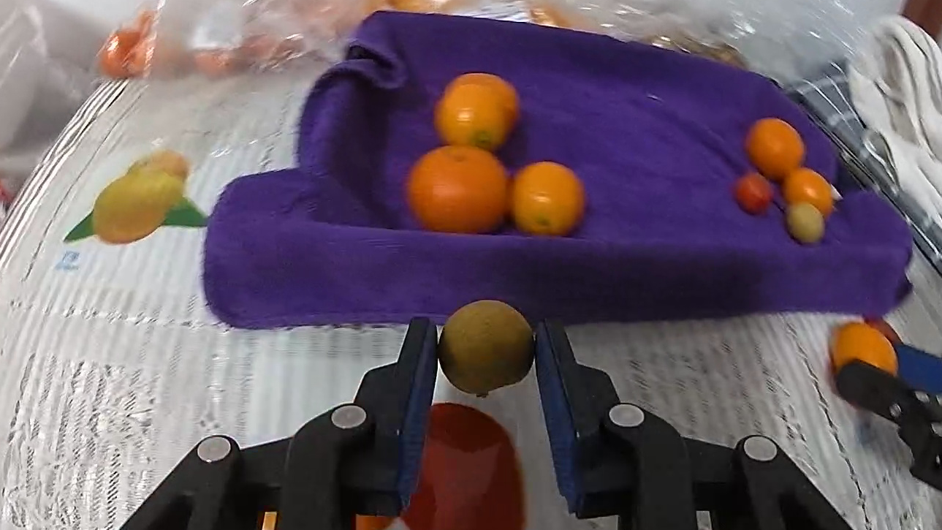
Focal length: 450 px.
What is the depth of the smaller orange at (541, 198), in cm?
18.9
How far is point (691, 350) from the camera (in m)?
0.165
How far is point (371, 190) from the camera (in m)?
0.191
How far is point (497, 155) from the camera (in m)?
0.230
